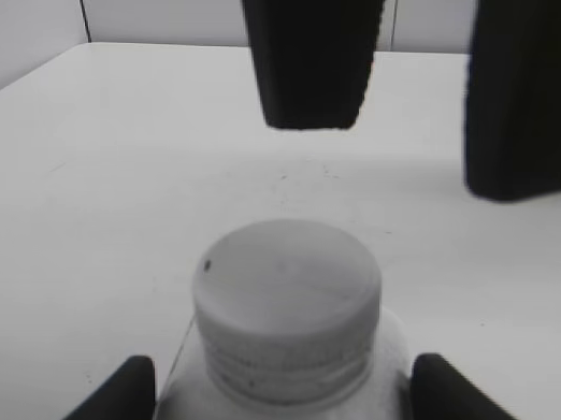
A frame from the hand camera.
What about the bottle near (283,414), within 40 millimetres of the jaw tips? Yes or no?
yes
